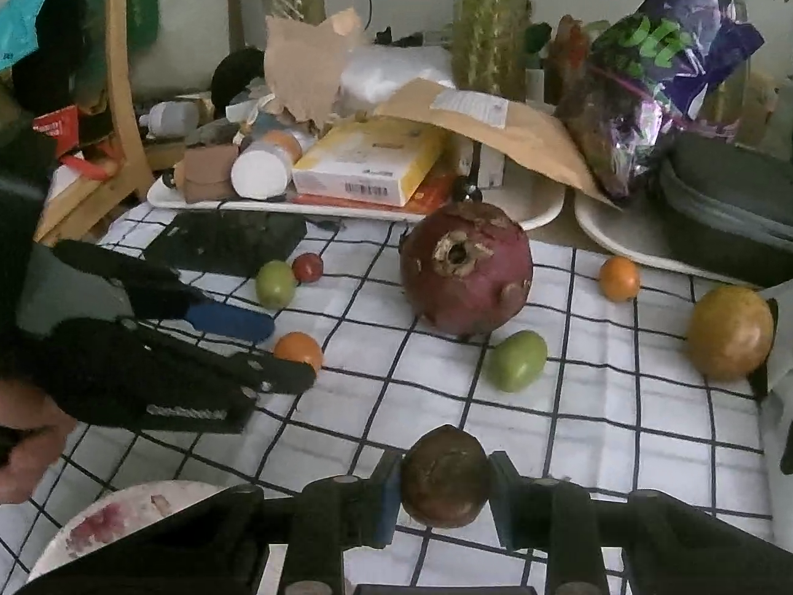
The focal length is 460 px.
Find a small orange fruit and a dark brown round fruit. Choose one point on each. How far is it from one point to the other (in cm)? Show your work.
Small orange fruit: pixel (618, 278), depth ≈ 28.1 cm
Dark brown round fruit: pixel (448, 477), depth ≈ 12.7 cm
Gap in the image plane ≈ 13.8 cm
Depth gap = 28.1 − 12.7 = 15.4 cm
Straight-line distance = √(gap in the image plane² + depth gap²) = √(13.8² + 15.4²) = 20.7 cm
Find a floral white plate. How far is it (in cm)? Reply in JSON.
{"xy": [120, 522], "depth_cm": 17.1}
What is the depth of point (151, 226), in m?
0.375
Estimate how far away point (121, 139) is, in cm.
62.6
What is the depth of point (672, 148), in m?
0.302
